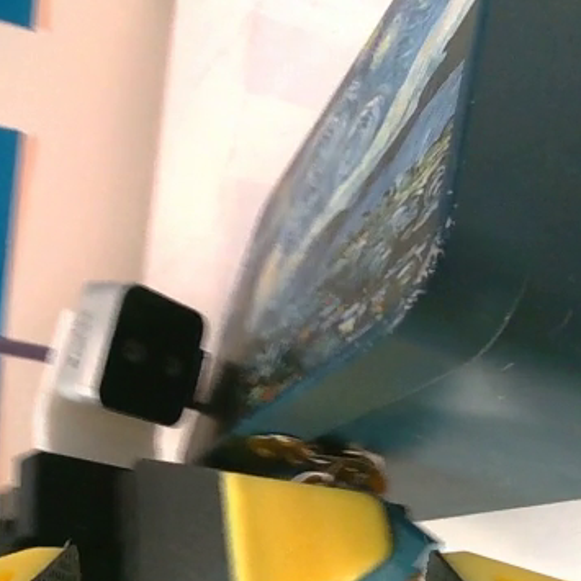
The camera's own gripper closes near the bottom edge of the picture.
the padlock at pixel (310, 452) fingertip range	72 mm.
